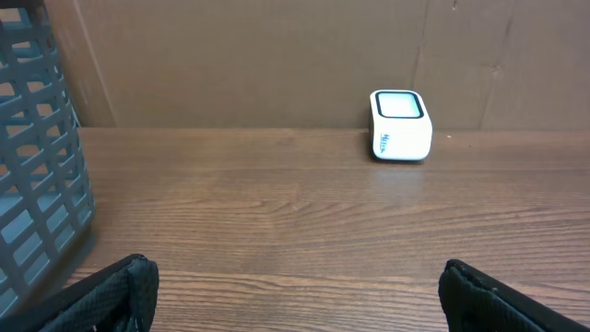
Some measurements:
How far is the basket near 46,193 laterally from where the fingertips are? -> Left by 21.9 cm.
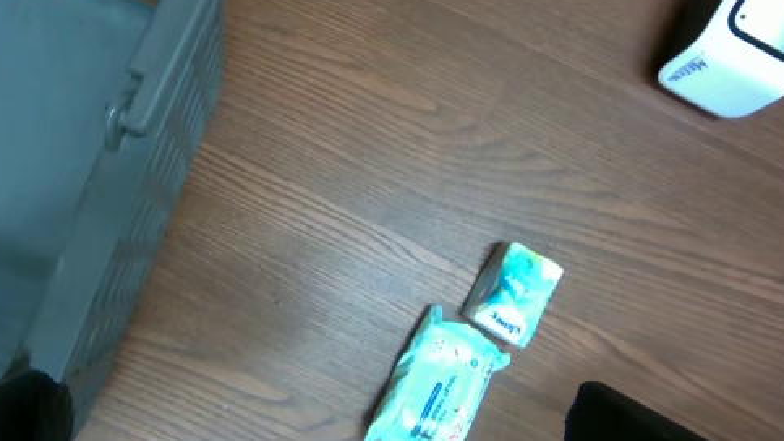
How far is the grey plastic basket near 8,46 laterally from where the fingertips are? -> Left by 25.0 cm.
